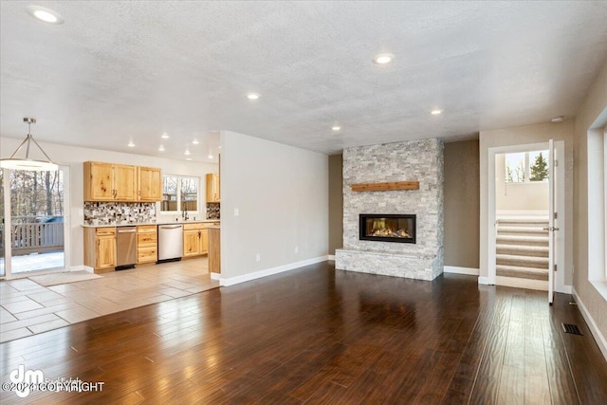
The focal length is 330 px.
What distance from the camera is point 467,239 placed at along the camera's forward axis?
20.3 ft

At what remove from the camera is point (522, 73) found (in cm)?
302

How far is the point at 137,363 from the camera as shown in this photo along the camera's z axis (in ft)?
8.87

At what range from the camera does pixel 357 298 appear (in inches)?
183

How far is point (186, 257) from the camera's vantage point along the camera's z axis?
8070mm

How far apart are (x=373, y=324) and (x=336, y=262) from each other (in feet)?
10.5

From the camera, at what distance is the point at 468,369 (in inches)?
102

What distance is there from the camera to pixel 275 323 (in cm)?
364

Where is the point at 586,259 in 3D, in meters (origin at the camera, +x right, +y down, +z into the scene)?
(3.12, 0.63, 3.64)

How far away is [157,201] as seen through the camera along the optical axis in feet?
26.3

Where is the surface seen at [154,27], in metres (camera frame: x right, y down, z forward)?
(-1.01, -1.18, 2.22)

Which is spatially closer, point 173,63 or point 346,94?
point 173,63

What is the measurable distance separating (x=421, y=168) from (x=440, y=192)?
1.93ft

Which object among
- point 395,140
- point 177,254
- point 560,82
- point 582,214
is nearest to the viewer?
point 560,82

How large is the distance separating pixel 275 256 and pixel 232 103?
3.34 meters

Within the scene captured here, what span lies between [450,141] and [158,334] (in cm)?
573

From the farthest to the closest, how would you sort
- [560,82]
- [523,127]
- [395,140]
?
[395,140] → [523,127] → [560,82]

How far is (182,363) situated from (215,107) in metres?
2.84

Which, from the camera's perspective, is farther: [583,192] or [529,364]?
[583,192]

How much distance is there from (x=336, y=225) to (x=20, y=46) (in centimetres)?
646

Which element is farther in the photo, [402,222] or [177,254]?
[177,254]

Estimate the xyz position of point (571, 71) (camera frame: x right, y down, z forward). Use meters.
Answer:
(2.43, -1.18, 2.99)

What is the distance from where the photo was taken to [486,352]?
2.90 meters
